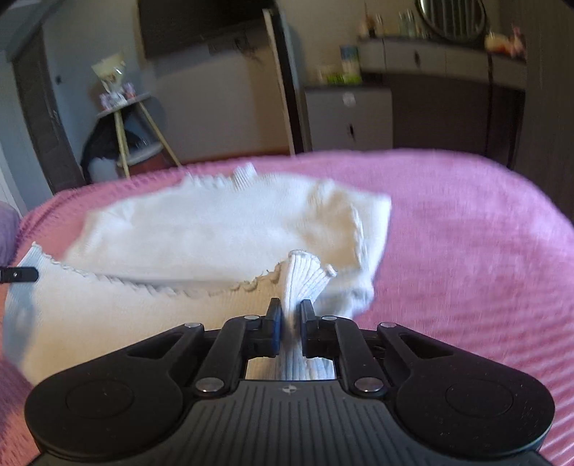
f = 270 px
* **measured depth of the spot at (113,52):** 1.449 m
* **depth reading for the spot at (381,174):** 0.356 m
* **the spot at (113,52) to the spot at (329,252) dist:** 2.375 m
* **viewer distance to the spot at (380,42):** 0.922 m
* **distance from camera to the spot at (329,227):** 0.282 m
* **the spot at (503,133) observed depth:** 1.119 m
